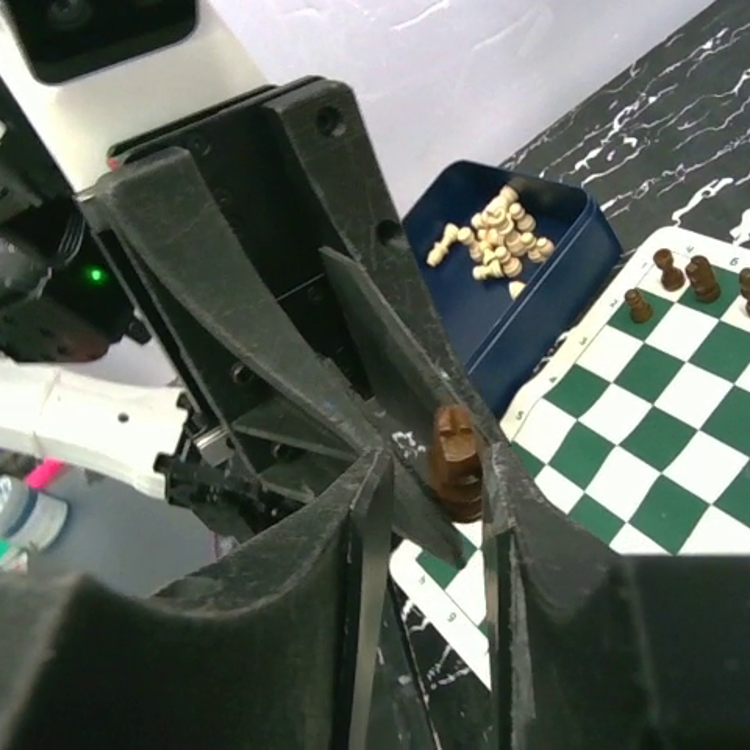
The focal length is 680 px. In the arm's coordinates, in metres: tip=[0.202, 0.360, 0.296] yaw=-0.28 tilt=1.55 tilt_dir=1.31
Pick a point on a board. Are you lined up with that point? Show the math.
Board: at (724, 436)
Spot straight below the gripper: (442, 469)
Offset right in the picture ≈ 0.032 m
Offset up in the picture ≈ 0.148 m
Picture right, in the arm's axes = (cos(yaw), sin(yaw)) = (cos(-0.28), sin(-0.28)) = (0.961, -0.276)
Picture up, in the arm's axes = (-sin(yaw), cos(yaw)) = (0.276, 0.961)
Move = offset right × picture right + offset up × picture up = 0.032 × (0.961, -0.276) + 0.148 × (0.276, 0.961) = (0.072, 0.133) m
New position = tip + move = (0.202, 0.360) + (0.072, 0.133) = (0.274, 0.493) m
Distance to move = √(0.072² + 0.133²) = 0.151 m
Lined up (within 0.02 m)? 0.151 ≥ 0.02, so no
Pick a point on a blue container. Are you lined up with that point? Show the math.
Blue container: at (503, 328)
Spot straight below the gripper: (442, 469)
Offset right in the picture ≈ -0.086 m, ignoring height (the point only appears right of the landing spot because of the viewpoint)
Offset up in the picture ≈ 0.252 m
Picture right, in the arm's axes = (cos(yaw), sin(yaw)) = (cos(-0.28), sin(-0.28)) = (0.961, -0.276)
Picture up, in the arm's axes = (-sin(yaw), cos(yaw)) = (0.276, 0.961)
Move = offset right × picture right + offset up × picture up = -0.086 × (0.961, -0.276) + 0.252 × (0.276, 0.961) = (-0.013, 0.266) m
New position = tip + move = (0.202, 0.360) + (-0.013, 0.266) = (0.189, 0.626) m
Distance to move = √((-0.013)² + 0.266²) = 0.266 m
Lined up (within 0.02 m)? 0.266 ≥ 0.02, so no
